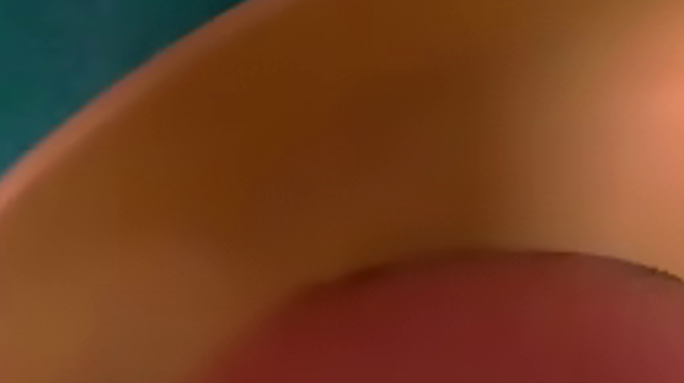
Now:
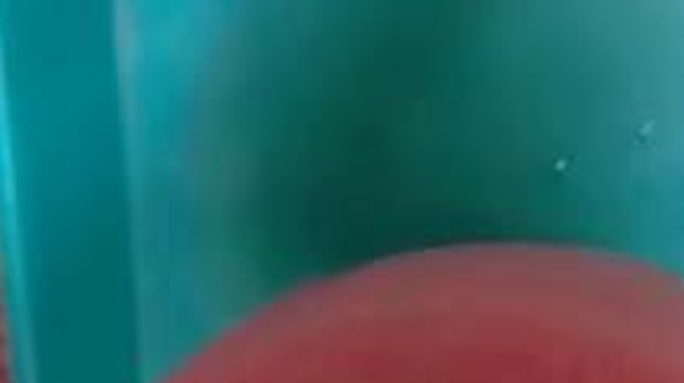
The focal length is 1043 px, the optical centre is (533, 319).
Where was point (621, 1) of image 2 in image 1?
out of view
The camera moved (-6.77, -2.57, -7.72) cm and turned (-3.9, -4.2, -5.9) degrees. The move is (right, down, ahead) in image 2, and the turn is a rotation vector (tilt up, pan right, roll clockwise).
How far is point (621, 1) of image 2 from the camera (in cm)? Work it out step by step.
Same point in image 1: out of view, so can't triangulate
Depth by eye ≈ 15.1 cm
